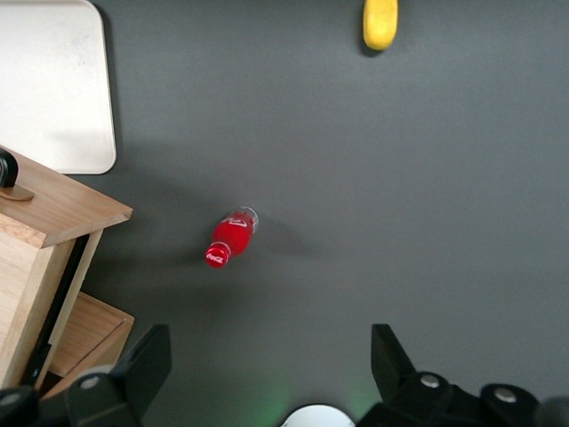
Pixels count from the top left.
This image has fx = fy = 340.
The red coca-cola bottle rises 0.185 m from the table.
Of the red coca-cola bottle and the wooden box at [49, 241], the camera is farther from the red coca-cola bottle.
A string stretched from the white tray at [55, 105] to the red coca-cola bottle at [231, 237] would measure 0.396 m.
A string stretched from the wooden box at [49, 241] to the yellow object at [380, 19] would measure 0.487 m.
